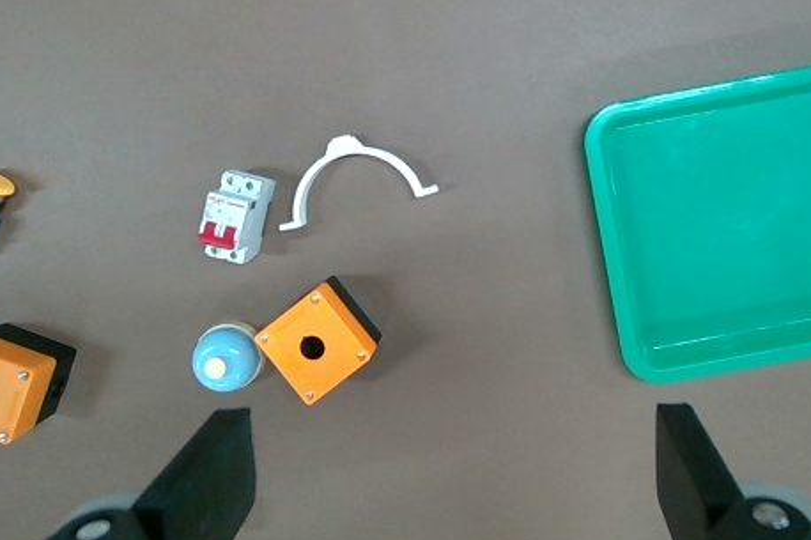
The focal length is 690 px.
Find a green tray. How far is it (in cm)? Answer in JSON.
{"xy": [781, 211], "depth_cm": 64.4}
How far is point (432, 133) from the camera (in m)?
0.645
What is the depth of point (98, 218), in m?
0.653
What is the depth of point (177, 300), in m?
0.657
